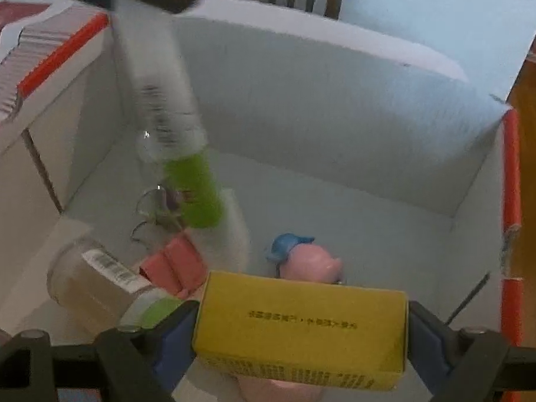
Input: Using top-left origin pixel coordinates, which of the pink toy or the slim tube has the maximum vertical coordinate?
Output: the pink toy
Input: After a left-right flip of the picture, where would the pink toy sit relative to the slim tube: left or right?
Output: left
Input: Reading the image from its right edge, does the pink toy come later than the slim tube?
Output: no
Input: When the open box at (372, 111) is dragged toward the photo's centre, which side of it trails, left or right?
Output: right
